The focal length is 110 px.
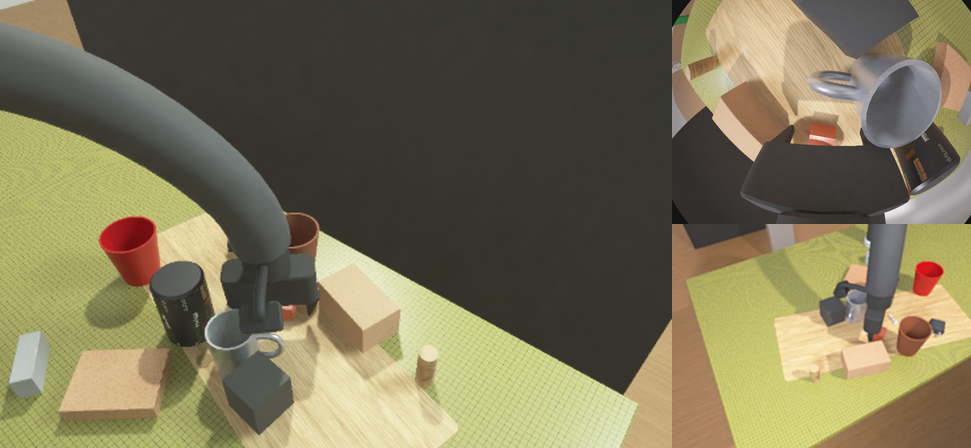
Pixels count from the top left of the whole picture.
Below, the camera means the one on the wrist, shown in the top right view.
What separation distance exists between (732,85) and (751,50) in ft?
0.242

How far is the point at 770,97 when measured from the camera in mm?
145

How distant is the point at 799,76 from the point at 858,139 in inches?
5.26

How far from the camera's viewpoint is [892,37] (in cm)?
8.7

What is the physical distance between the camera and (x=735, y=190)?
0.298 m

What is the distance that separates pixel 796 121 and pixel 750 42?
0.438 ft

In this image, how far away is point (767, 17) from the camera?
87 millimetres

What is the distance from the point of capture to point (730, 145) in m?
0.414

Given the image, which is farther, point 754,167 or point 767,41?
point 767,41

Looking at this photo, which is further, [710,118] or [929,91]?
[710,118]

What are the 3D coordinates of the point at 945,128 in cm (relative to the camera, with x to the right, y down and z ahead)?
(30.3, 3.9, 14.0)

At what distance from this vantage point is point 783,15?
86mm

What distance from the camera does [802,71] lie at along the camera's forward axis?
0.400ft

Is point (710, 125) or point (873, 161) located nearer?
point (873, 161)

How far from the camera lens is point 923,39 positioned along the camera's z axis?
7.5cm

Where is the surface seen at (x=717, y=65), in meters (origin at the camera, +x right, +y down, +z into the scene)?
(-0.182, -0.082, 0.119)

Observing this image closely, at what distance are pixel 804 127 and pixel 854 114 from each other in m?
0.077
